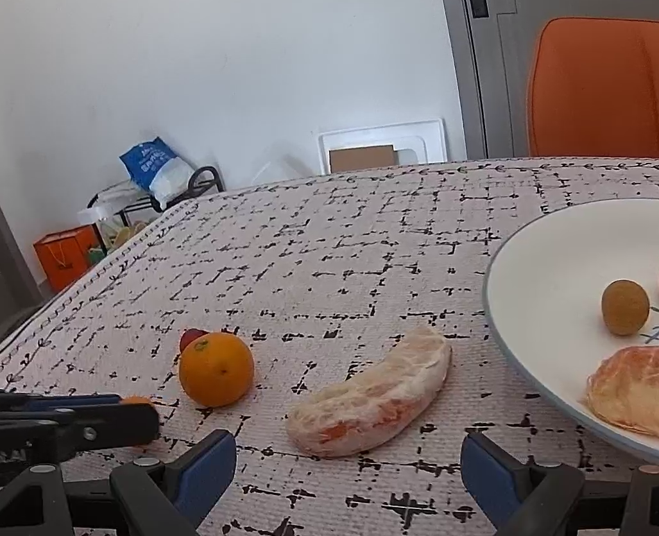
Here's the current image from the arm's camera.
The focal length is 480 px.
Operator: At which pixel can you see the white plate, and how far away, in inches?
Robot: x=539, y=234, 9.5 inches
Operator: How far back from the lens is the surface at x=482, y=177?
Robot: 17.2 inches
